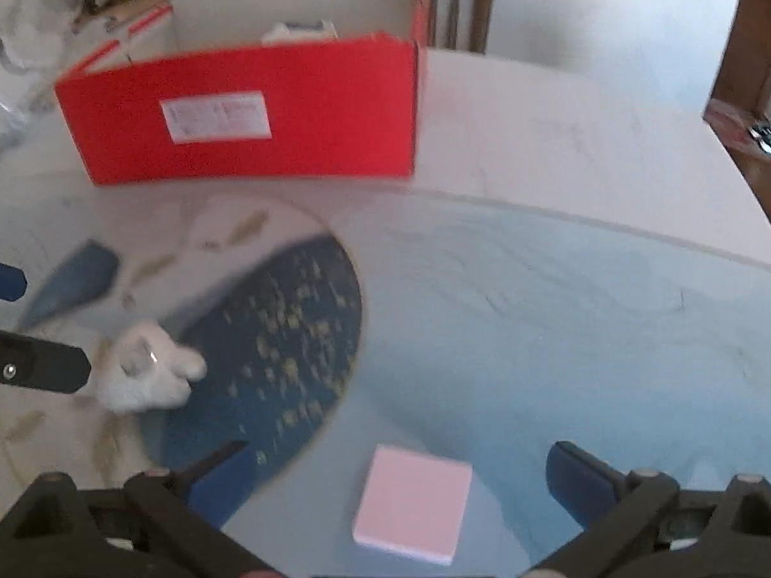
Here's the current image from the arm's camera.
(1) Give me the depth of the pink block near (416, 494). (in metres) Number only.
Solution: 0.189
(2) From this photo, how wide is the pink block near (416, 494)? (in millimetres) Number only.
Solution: 42
